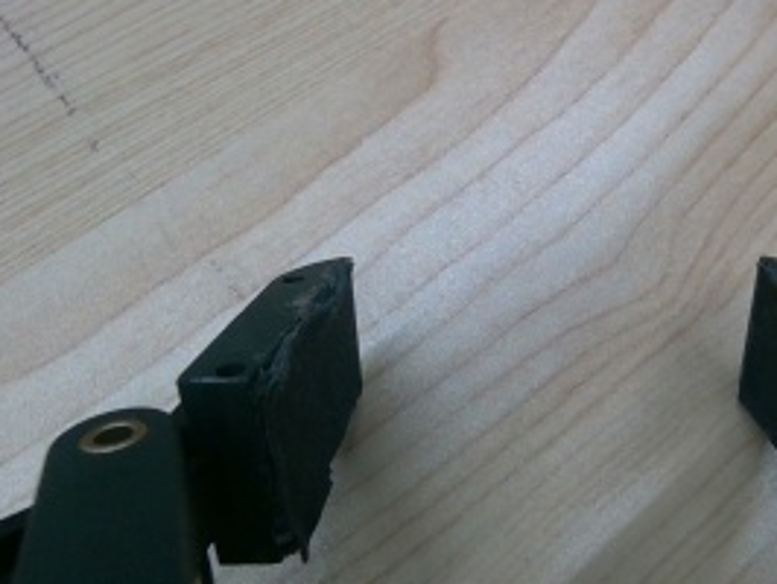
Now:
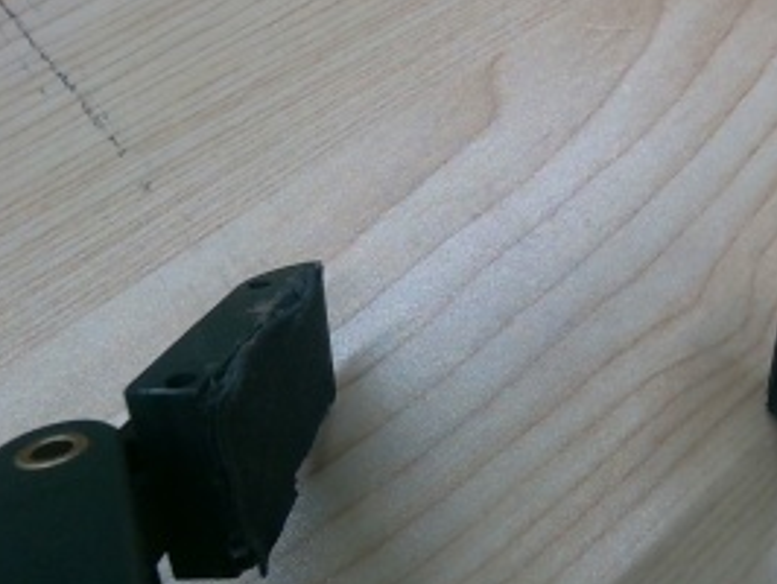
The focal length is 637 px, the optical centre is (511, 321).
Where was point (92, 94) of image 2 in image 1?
[44, 55]
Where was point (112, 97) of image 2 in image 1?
[64, 58]
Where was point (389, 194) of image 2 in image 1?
[327, 154]
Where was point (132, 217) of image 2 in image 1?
[80, 174]
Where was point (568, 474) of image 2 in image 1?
[480, 420]
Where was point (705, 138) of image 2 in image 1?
[638, 103]
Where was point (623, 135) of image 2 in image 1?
[558, 100]
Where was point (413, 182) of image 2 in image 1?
[350, 143]
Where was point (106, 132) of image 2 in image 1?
[57, 92]
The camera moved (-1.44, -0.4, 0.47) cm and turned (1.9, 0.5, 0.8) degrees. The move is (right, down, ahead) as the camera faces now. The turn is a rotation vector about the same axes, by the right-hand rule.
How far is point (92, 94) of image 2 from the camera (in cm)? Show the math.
In image 1: (44, 55)
Lens distortion: small
Without the rotation = (44, 55) rotated by (-1.9, -0.5, -0.8) degrees = (38, 84)
Parallax in x = 38 - 92 = -54 px
Pixels from centre = 38 - 511 = -473 px
Depth = (focal length × move right - pixels from centre × move ahead) / parallax = (637 × (-1.44) - (-473) × 0.47) / (-54) = (-917.28 - (-222.31)) / (-54) = -694.97 / (-54) = 12.9 cm
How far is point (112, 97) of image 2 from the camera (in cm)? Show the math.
In image 1: (64, 58)
Lens distortion: small
Without the rotation = (64, 58) rotated by (-1.9, -0.5, -0.8) degrees = (58, 87)
Parallax in x = 58 - 112 = -54 px
Pixels from centre = 58 - 511 = -453 px
Depth = (focal length × move right - pixels from centre × move ahead) / parallax = (637 × (-1.44) - (-453) × 0.47) / (-54) = (-917.28 - (-212.91)) / (-54) = -704.37 / (-54) = 13.0 cm
